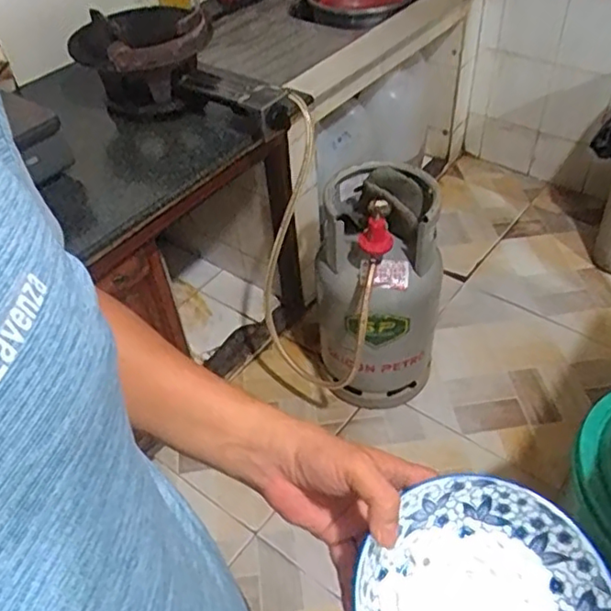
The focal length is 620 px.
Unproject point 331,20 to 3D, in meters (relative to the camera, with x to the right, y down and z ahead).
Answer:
(0.081, -0.885, 1.917)

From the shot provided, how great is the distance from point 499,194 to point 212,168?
118.9cm

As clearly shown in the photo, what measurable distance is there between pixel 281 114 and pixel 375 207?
0.274 meters

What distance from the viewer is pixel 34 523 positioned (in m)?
0.201

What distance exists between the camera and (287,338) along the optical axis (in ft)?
5.781

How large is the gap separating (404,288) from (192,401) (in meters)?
0.920

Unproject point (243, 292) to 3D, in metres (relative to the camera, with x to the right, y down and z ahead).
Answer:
(-0.188, -0.040, 1.869)

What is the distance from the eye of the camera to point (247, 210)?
1675 mm

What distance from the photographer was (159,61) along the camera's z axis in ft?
4.387

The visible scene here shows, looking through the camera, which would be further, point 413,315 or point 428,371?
point 428,371

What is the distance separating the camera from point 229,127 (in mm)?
1276

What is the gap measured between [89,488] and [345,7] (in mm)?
2008

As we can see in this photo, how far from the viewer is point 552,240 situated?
1.851 metres

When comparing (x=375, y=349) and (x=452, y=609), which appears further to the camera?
(x=375, y=349)

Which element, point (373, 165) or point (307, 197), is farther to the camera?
point (307, 197)

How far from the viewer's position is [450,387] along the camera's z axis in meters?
1.595

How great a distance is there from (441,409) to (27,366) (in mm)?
1439

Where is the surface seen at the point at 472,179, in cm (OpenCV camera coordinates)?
(60.1, -45.5, 222.7)

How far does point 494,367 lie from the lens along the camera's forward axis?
165.6 centimetres

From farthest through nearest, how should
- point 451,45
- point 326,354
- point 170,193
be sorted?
point 451,45, point 326,354, point 170,193

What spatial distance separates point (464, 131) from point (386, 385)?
3.714ft

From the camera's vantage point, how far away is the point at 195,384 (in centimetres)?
46.1

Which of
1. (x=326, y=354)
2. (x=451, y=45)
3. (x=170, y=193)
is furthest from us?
(x=451, y=45)
